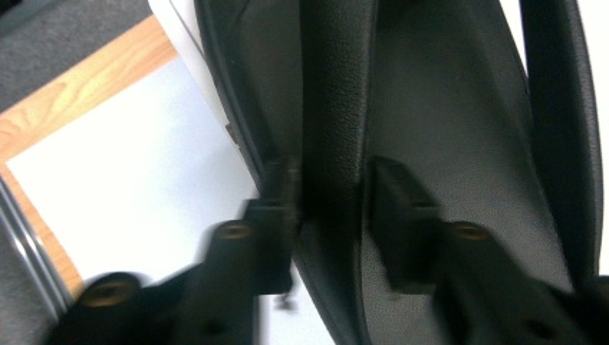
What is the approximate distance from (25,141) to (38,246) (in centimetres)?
11.7

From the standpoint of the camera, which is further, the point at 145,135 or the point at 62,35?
the point at 62,35

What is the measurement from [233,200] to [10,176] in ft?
0.82

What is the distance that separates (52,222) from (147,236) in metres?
0.11

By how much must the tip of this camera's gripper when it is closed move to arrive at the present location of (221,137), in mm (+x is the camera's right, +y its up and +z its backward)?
(-94, 44, -203)

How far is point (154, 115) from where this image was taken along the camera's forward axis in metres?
0.32

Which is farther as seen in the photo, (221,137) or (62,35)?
(62,35)

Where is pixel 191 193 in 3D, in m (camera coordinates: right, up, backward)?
(-0.116, -0.021, -0.320)

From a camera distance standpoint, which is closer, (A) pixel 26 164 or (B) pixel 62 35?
(A) pixel 26 164

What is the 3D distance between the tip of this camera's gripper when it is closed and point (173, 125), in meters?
0.26

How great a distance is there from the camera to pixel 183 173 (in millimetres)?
320

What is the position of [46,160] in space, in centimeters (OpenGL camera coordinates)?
(-27.6, 1.3, -33.0)

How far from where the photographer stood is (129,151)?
0.32m

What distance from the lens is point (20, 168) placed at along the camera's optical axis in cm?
33.3

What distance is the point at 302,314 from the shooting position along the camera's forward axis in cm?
31.5

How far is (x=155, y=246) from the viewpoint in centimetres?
32.4

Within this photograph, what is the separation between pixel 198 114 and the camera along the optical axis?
12.51 inches

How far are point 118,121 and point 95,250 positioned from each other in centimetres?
13.9

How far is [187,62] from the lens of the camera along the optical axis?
0.13 meters

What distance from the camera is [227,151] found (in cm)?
31.7

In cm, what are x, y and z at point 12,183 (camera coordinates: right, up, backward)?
(-31.7, -1.1, -33.6)

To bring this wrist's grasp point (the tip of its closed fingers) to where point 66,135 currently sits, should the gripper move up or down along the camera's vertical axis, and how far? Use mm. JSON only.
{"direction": "up", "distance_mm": 47}

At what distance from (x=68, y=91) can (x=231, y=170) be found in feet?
0.69

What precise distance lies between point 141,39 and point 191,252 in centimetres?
23.7
